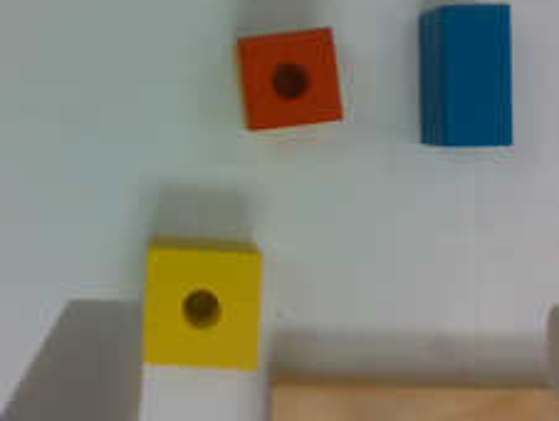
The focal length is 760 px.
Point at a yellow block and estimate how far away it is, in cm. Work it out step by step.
Pixel: (204, 281)
Opposite edges: (199, 366), (206, 240)
Apparent size = sqrt((206 - 199)^2 + (366 - 240)^2) = 126 px
Physical size ≈ 5.3 cm
Depth = focal length * physical size / apparent size = 760 * 5.3 / 126 = 32.0 cm
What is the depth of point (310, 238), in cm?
35.1
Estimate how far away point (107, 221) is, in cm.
35.2
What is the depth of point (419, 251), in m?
0.35
